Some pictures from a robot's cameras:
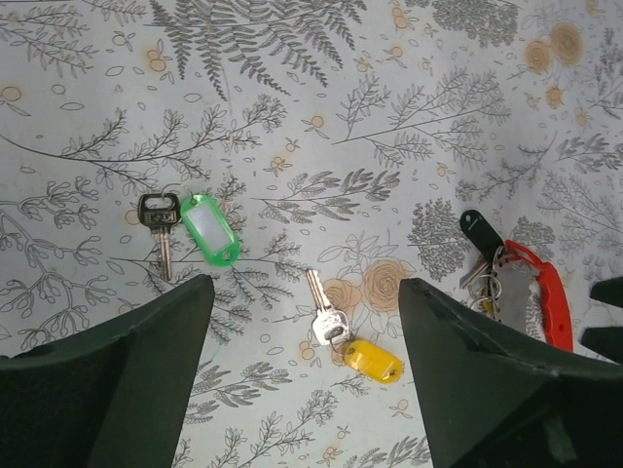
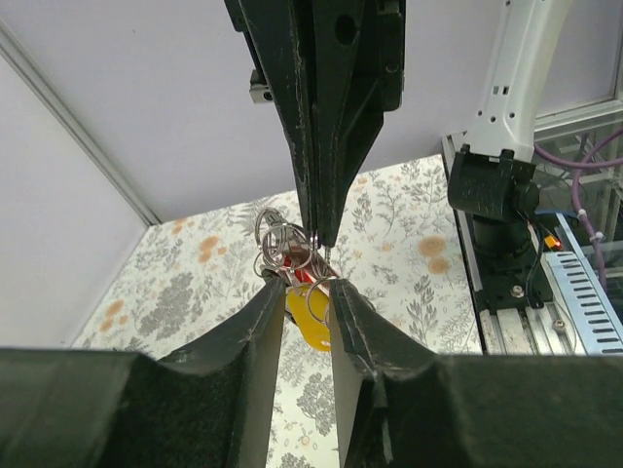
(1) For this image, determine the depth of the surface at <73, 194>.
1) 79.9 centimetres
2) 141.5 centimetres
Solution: 1) 79.9 centimetres
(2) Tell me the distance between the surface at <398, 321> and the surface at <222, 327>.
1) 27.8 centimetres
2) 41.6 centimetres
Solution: 2) 41.6 centimetres
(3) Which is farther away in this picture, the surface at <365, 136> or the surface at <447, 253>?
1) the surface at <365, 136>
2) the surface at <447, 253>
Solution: 2) the surface at <447, 253>
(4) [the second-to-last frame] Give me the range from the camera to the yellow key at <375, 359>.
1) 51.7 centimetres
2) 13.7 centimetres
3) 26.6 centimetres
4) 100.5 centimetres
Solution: 3) 26.6 centimetres
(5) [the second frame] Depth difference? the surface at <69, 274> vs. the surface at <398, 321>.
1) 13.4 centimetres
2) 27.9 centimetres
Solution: 2) 27.9 centimetres
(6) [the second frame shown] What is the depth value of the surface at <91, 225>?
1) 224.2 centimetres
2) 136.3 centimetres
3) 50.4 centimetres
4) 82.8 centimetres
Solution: 4) 82.8 centimetres
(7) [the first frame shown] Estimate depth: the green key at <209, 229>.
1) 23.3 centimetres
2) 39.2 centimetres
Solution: 1) 23.3 centimetres
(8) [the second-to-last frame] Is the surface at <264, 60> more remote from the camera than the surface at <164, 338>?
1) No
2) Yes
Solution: 2) Yes
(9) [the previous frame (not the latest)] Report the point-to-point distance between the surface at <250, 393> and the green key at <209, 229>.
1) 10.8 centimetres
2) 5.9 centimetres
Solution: 1) 10.8 centimetres
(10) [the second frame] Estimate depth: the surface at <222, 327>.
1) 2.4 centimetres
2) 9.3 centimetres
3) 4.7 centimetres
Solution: 2) 9.3 centimetres
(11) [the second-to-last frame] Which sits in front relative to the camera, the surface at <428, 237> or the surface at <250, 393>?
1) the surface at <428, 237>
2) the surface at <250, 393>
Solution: 2) the surface at <250, 393>
